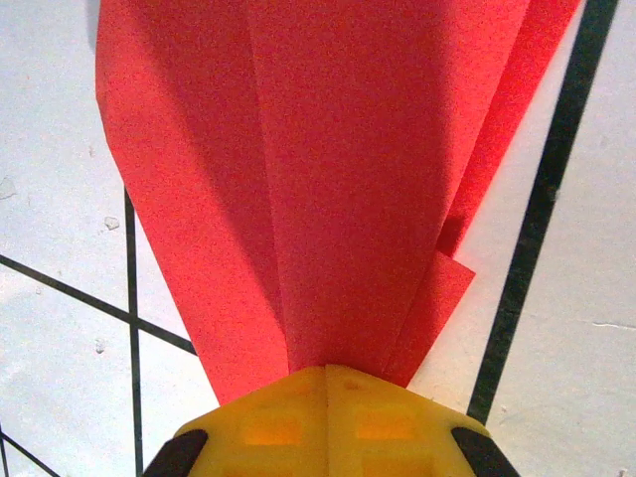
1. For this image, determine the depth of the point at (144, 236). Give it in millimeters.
111mm.
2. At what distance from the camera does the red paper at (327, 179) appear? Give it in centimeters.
7.6cm.
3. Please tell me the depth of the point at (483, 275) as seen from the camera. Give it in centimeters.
7.2cm.
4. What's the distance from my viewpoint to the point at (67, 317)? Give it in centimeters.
14.0cm.
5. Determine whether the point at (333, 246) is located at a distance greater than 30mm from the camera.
Yes.
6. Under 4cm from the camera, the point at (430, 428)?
No.
